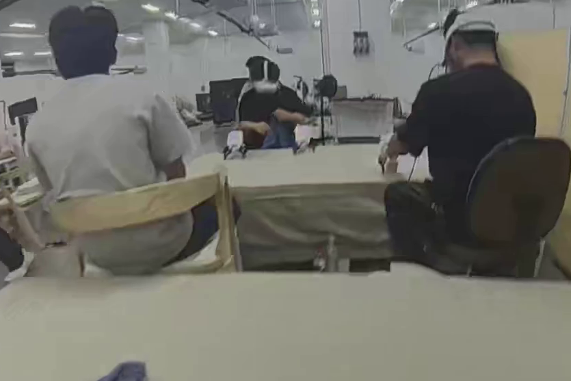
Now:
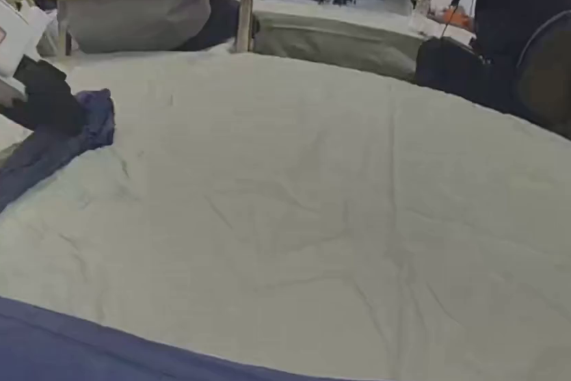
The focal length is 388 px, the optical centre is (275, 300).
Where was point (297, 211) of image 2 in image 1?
out of view
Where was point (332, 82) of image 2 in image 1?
[295, 301]
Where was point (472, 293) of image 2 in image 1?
out of view
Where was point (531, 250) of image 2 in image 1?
out of view
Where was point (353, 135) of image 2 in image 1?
[305, 373]
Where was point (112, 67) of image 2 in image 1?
[124, 302]
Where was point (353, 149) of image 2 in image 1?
out of view
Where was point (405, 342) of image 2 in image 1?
out of view
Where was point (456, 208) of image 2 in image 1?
out of view
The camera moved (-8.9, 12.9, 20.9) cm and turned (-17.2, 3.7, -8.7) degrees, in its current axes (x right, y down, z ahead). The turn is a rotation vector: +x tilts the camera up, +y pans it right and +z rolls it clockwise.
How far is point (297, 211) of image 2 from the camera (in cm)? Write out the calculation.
Match in image 1: out of view, so can't triangulate
Depth ≈ 30.6 cm
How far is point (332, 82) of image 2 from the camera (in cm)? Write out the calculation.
Match in image 1: (295, 301)
Lens distortion: too large to triangulate
Depth ≈ 58.4 cm
